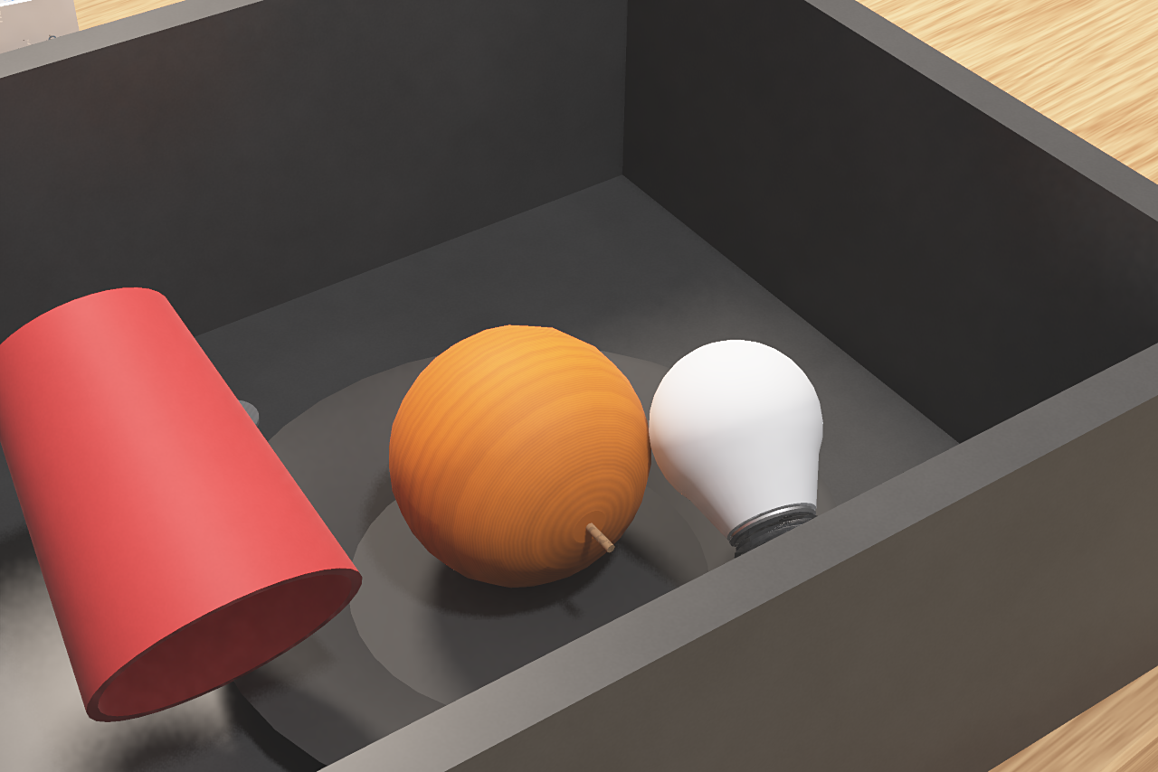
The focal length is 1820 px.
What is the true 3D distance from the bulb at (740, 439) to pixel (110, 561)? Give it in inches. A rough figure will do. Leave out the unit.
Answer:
7
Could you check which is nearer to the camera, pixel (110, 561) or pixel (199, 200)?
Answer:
pixel (110, 561)
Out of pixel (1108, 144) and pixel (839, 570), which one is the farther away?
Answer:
pixel (1108, 144)
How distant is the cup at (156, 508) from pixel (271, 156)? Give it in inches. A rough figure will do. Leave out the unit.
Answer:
8
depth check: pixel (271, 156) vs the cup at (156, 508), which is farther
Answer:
pixel (271, 156)
